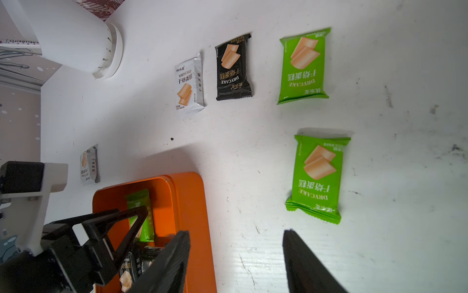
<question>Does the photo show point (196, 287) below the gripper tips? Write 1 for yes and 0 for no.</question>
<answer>1</answer>
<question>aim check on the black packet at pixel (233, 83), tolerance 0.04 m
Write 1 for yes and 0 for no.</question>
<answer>0</answer>
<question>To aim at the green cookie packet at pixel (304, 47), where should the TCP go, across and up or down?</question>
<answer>Right 0.077 m, up 0.097 m</answer>
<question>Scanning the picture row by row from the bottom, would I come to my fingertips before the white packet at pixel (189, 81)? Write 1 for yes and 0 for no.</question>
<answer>1</answer>
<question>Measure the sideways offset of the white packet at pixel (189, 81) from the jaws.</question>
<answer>Left 0.071 m</answer>
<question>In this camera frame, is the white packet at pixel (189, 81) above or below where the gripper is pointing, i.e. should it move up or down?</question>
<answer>Up</answer>
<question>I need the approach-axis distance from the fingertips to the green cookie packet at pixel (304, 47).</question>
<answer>0.146 m</answer>
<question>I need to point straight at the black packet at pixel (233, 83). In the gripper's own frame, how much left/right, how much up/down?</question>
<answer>Left 0.003 m, up 0.058 m</answer>
